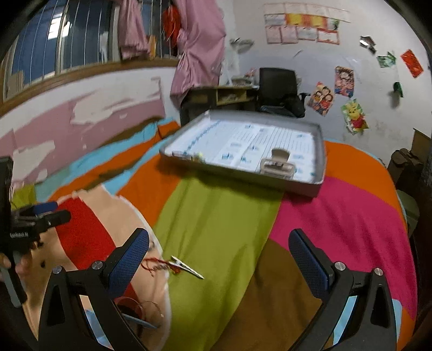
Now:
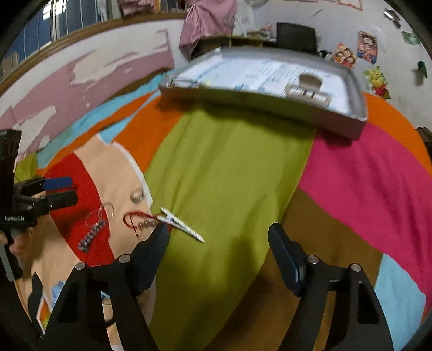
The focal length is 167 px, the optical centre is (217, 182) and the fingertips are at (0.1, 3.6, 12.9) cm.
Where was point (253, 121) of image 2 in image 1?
[236, 188]
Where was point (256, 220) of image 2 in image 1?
[239, 262]
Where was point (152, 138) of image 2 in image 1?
[155, 199]
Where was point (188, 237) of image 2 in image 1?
[192, 276]
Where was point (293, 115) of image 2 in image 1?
[266, 183]
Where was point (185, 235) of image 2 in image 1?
[190, 275]
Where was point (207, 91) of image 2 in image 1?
[201, 164]
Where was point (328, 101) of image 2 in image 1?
[293, 170]
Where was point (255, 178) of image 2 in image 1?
[237, 233]
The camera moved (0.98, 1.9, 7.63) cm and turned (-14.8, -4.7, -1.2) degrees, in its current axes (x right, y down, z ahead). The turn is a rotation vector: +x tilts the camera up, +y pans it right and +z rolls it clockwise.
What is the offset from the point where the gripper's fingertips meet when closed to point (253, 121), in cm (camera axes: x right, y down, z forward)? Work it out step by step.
Same point in image 1: (236, 188)
Lens distortion: too large to triangulate
Depth ~ 20.9 cm
Right of the camera ~ 4.8 cm
Down from the camera ~ -8.2 cm
Offset = (right, down, depth) - fingertips = (4.8, -8.2, 20.9) - (0.1, 3.6, 12.9) = (4.7, -11.8, 8.0) cm
Between the fingers? no
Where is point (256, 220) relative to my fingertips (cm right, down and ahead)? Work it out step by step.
Same point in image 1: (239, 262)
Lens distortion: small
Without the rotation = (239, 262) rotated by (14.8, 4.7, 1.2) degrees = (250, 215)
Disparity in x = 250 - 256 = -6 px, too small to triangulate
Depth ~ 16.4 cm
Right of the camera ~ 4.0 cm
Down from the camera ~ 3.9 cm
Offset = (right, down, depth) - fingertips = (4.0, 3.9, 16.4) - (0.1, 3.6, 12.9) = (3.9, 0.3, 3.5) cm
Between the fingers? no
